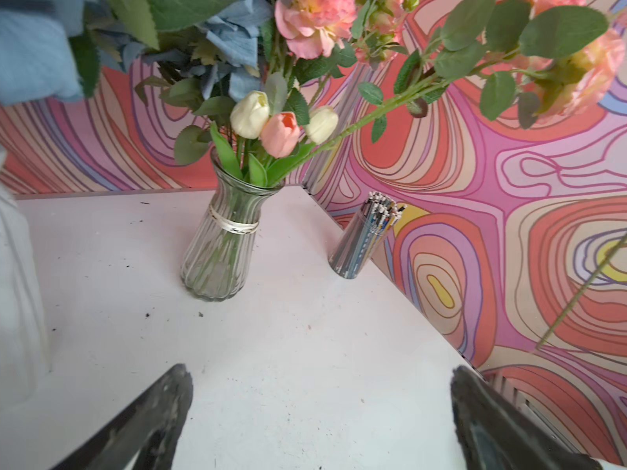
TCP to the green leaf seen at (561, 31), side/vertical/depth components in cm?
Right by 17.9 centimeters, then up by 12.3 centimeters, then forward by 16.9 centimeters
